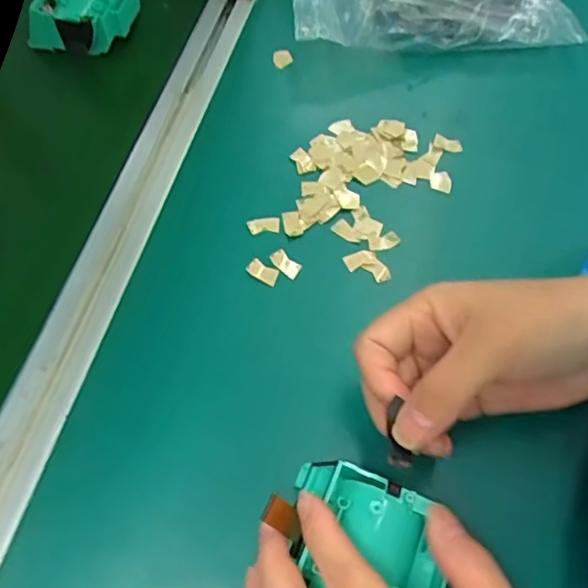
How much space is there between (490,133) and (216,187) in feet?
0.66

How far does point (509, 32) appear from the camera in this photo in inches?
17.76

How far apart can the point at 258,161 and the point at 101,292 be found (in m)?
0.14

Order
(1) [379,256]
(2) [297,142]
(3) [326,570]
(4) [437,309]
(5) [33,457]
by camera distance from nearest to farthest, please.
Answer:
(3) [326,570] → (4) [437,309] → (5) [33,457] → (1) [379,256] → (2) [297,142]

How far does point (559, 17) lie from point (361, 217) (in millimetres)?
220

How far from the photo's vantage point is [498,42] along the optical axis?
45.3 cm

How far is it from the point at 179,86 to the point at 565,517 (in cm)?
38.1

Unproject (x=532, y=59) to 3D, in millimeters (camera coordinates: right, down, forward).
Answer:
(179, -177, 453)

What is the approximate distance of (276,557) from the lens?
0.27 meters

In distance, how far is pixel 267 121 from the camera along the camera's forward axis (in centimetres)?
43.7

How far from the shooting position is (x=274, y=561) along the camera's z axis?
268 mm

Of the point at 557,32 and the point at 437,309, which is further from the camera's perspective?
the point at 557,32

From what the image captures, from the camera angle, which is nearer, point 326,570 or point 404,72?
point 326,570

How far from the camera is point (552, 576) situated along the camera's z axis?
1.082ft

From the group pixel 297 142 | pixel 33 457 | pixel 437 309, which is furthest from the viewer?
pixel 297 142

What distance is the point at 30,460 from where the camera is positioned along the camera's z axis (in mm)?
333

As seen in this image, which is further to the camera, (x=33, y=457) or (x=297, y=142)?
(x=297, y=142)

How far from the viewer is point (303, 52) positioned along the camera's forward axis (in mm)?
446

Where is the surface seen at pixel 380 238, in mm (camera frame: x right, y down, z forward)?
(56, -36, 393)

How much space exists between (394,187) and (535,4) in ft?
0.60

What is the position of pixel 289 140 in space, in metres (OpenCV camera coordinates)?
(-0.003, -0.109, 0.429)

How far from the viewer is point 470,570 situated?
9.92 inches
